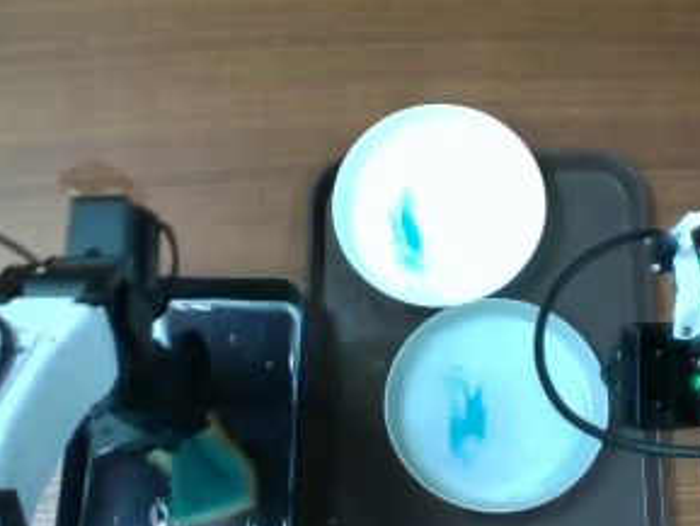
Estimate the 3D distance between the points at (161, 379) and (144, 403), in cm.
2.1
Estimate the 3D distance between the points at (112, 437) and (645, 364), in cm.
38.3
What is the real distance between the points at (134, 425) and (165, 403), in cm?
3.0
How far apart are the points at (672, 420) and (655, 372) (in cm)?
3.3
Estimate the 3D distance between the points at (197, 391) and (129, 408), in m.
0.061
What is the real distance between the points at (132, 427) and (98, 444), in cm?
2.8
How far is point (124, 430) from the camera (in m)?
0.796
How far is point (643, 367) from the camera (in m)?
0.680
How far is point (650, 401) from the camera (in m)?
0.683
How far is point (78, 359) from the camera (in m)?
0.587
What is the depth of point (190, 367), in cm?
80.7
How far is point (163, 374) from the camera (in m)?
0.753
